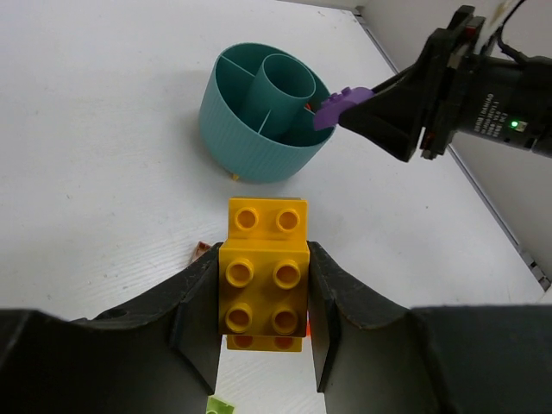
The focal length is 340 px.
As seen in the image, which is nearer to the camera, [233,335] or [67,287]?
[233,335]

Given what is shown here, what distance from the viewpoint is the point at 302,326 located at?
0.398ft

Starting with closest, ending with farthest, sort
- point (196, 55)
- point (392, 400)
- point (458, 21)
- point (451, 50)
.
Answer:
point (392, 400) < point (451, 50) < point (458, 21) < point (196, 55)

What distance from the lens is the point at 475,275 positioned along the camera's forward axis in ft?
1.734

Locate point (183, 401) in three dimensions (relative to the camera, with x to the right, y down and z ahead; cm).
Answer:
(-2.3, 4.5, 8.0)

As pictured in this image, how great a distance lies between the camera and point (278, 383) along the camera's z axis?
32.4 centimetres

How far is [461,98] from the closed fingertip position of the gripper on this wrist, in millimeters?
183

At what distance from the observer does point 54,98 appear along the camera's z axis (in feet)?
1.163

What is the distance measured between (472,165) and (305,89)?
503 millimetres

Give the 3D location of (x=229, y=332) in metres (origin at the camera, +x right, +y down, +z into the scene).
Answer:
(-0.018, 0.043, 0.121)

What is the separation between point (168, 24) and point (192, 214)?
30.3 cm

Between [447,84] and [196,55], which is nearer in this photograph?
[447,84]

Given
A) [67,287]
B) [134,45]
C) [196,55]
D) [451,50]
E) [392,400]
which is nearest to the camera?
[392,400]

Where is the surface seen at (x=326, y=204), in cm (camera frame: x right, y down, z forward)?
(6.5, -0.9, 45.6)

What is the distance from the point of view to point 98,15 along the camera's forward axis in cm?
43.3

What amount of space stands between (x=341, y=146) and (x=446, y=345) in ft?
1.693

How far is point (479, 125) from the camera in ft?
0.795

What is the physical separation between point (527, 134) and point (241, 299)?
22.7 cm

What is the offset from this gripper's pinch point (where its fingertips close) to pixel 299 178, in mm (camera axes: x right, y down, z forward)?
(34, -62, 308)

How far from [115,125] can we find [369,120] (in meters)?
0.273

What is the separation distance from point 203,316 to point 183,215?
0.908 feet

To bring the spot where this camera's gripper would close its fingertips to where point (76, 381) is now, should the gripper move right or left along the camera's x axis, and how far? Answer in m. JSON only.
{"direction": "left", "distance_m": 0.021}

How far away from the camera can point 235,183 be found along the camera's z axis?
408 mm

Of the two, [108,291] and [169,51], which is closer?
[108,291]

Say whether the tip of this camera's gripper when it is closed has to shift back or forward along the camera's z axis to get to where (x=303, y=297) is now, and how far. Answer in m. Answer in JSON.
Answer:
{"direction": "back", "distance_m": 0.030}

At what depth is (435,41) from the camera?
0.718 ft

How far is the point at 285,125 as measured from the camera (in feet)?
1.252
